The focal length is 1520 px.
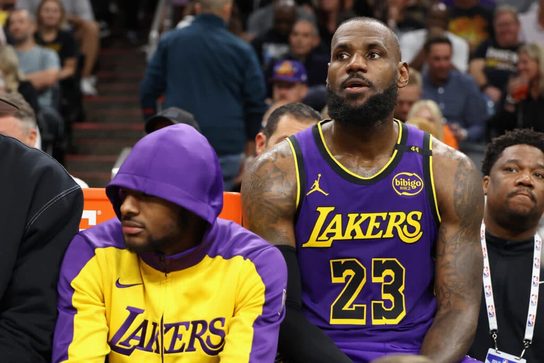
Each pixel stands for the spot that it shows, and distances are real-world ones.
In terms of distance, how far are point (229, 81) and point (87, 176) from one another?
4273mm

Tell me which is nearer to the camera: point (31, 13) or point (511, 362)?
point (511, 362)

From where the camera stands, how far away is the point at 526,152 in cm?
727

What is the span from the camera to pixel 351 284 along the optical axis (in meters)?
5.66

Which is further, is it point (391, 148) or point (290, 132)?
point (290, 132)

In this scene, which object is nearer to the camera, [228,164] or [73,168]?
[228,164]

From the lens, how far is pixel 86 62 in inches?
736

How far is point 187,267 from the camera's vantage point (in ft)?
16.0

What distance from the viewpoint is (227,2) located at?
11086 mm

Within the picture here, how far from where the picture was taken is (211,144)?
10.8m

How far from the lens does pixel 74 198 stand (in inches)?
192

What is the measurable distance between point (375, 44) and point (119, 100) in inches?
491

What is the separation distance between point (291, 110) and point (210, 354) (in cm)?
330

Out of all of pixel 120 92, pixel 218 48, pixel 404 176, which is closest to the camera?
pixel 404 176

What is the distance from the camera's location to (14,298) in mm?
4727

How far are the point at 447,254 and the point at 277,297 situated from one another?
3.36 feet

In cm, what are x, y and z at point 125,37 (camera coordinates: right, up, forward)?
(-209, 205, 2156)

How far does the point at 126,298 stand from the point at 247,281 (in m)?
0.39

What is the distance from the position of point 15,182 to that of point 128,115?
1302 centimetres

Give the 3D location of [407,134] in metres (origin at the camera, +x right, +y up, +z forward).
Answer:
(0.54, 0.19, 6.03)

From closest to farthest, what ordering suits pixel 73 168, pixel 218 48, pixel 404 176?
pixel 404 176 < pixel 218 48 < pixel 73 168

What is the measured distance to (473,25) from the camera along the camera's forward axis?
59.1 feet

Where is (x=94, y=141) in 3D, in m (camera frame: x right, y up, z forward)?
(-1.94, 0.44, 16.62)
